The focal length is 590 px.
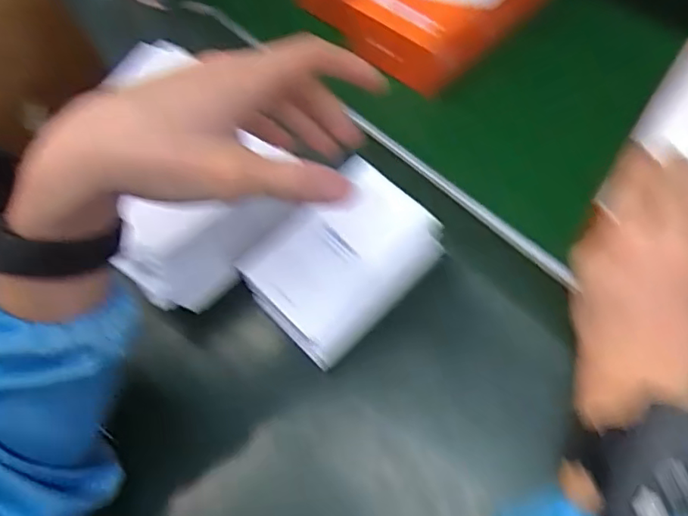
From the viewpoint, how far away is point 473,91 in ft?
2.514

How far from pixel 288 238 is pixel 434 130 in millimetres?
450

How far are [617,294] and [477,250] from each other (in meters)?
0.134

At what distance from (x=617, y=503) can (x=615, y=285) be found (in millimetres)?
121

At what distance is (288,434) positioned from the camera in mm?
445

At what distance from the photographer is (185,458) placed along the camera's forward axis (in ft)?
1.508

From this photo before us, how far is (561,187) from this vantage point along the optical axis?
93.2cm

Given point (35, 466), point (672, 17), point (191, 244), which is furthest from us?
point (672, 17)

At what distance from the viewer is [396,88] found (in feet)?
2.330

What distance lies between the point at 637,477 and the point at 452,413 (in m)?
0.155

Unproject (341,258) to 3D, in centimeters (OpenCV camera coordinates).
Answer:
(-0.2, 0.0, 40.6)

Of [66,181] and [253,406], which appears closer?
[66,181]

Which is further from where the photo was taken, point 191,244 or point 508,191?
point 508,191

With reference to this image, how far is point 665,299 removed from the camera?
31.9 cm

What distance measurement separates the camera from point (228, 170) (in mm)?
273

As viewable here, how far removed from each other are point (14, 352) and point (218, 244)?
0.166 meters

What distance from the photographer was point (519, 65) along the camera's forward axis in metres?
0.726

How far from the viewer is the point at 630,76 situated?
759 mm

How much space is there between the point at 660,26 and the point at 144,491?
734 mm

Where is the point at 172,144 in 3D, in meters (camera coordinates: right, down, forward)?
(-0.075, -0.050, 0.257)

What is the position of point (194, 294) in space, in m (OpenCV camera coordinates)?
(-0.113, 0.028, 0.446)

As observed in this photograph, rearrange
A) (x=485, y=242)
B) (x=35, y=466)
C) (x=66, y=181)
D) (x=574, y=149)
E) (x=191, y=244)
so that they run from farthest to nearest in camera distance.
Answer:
(x=574, y=149)
(x=485, y=242)
(x=191, y=244)
(x=35, y=466)
(x=66, y=181)
